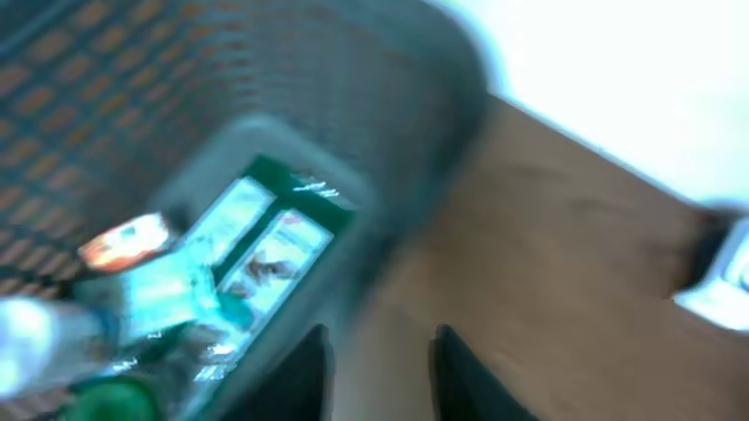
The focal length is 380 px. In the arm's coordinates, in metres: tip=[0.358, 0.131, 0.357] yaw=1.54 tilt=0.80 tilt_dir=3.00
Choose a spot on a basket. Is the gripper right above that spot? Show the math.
Basket: pixel (149, 82)
Spot straight below the gripper: (339, 342)
Gap right in the image ≈ -0.187 m
Gap up in the image ≈ 0.221 m
Image right, in the arm's axes = (cos(yaw), sin(yaw)) = (cos(1.54), sin(1.54)) = (0.031, 1.000)
Image up, in the arm's axes = (-sin(yaw), cos(yaw)) = (-1.000, 0.031)
Move = gap right × image right + gap up × image up = -0.187 × (0.031, 1.000) + 0.221 × (-1.000, 0.031) = (-0.227, -0.180) m
Goal = tip + move = (0.358, 0.131) + (-0.227, -0.180) = (0.131, -0.049) m
Length of the move = √((-0.227)² + (-0.180)²) = 0.290 m
Lined up (within 0.02 m)? 0.290 ≥ 0.02, so no
